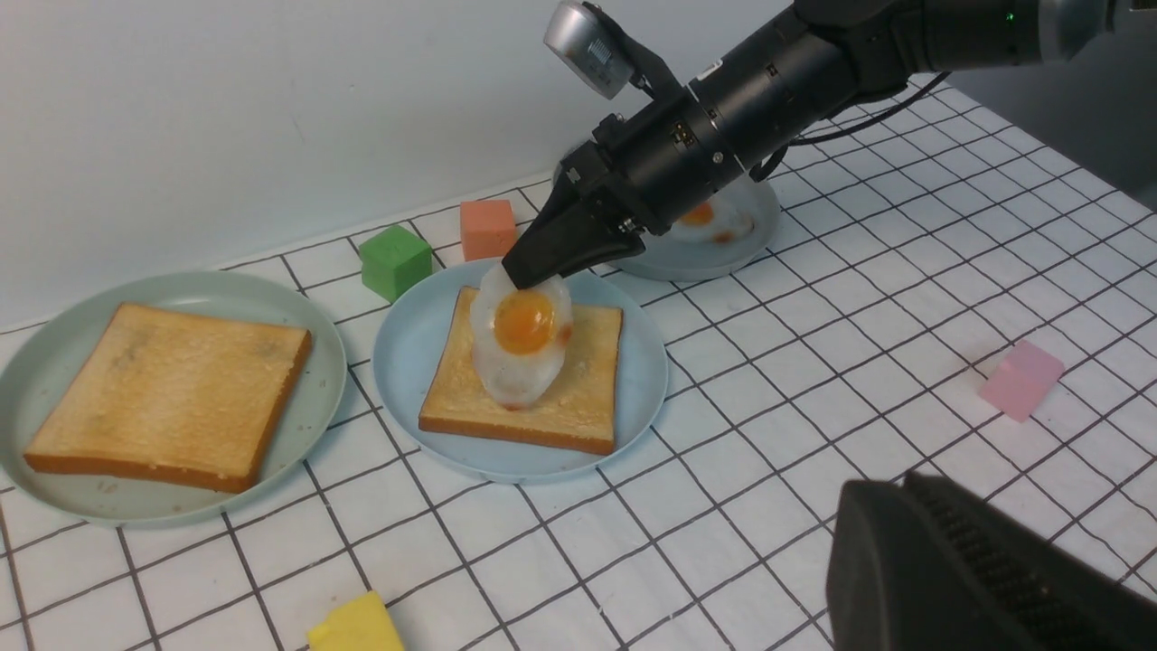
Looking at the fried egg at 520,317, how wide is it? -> 55 mm
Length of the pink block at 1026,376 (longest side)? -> 50 mm
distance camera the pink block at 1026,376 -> 543 mm
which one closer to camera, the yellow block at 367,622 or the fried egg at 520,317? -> the yellow block
